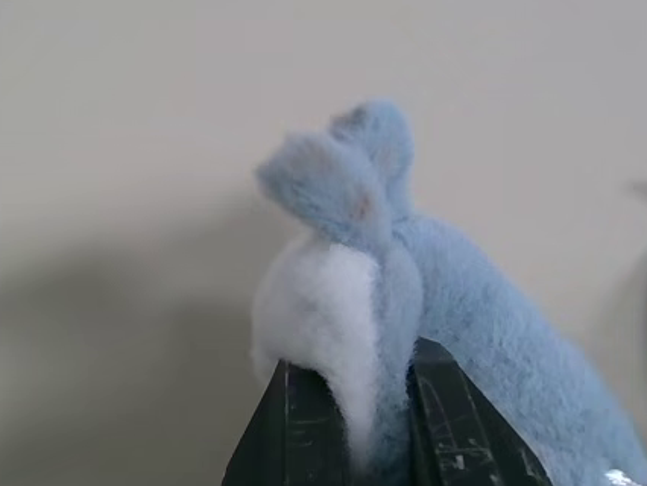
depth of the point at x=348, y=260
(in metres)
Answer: 0.077 metres from the camera.
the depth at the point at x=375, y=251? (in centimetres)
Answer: Maybe 8.0 centimetres.
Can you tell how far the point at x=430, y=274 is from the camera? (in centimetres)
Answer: I'd say 9.5 centimetres.
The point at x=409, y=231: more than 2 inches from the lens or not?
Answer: yes
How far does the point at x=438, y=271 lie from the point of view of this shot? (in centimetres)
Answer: I'd estimate 9.6 centimetres.
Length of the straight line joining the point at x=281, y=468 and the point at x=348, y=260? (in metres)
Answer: I'd say 0.028 metres.
